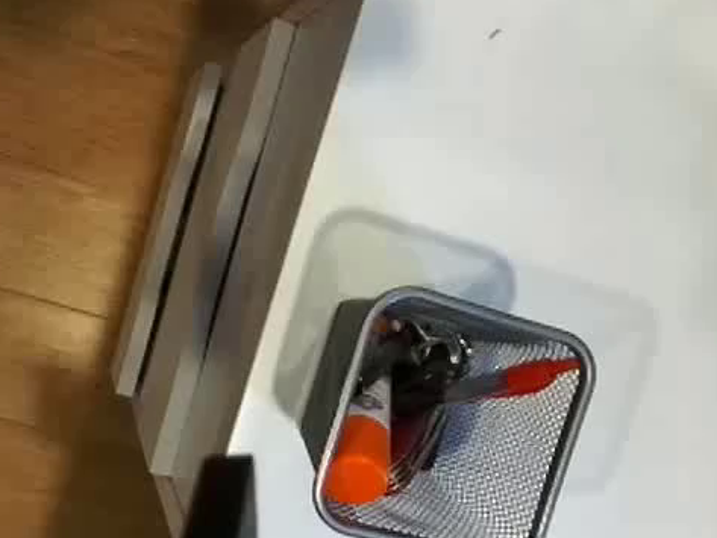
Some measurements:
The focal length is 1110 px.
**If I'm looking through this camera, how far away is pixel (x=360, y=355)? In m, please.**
Looks like 0.429 m.

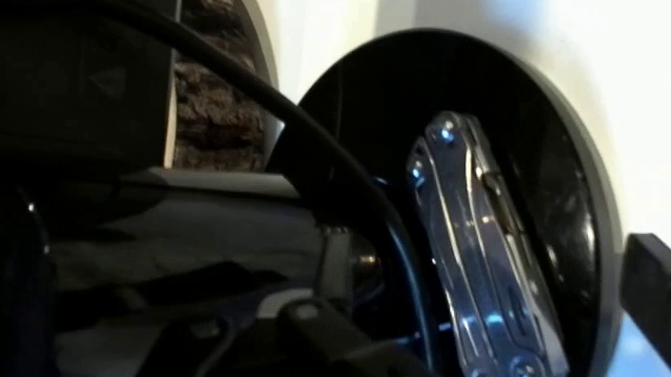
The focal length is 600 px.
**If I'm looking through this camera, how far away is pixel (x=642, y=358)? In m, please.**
Looks like 0.192 m.

